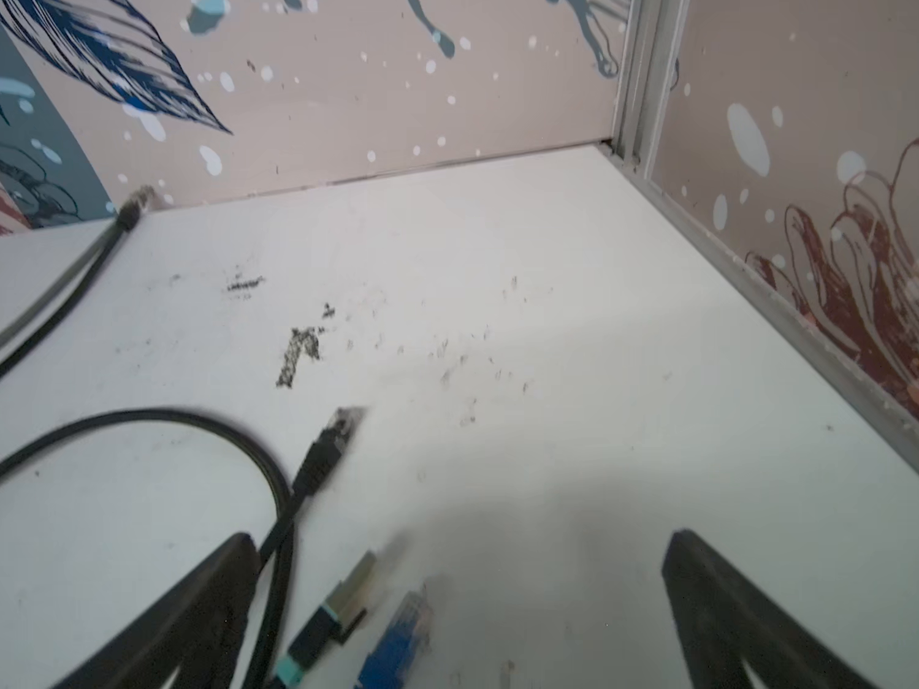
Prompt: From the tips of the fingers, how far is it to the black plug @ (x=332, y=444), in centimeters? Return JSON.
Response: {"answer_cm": 13.0}

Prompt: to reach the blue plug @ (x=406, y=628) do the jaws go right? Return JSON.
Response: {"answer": false}

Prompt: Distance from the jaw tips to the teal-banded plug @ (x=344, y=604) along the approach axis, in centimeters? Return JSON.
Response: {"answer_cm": 3.4}

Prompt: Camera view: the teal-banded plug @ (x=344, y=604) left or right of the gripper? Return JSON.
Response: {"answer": "left"}

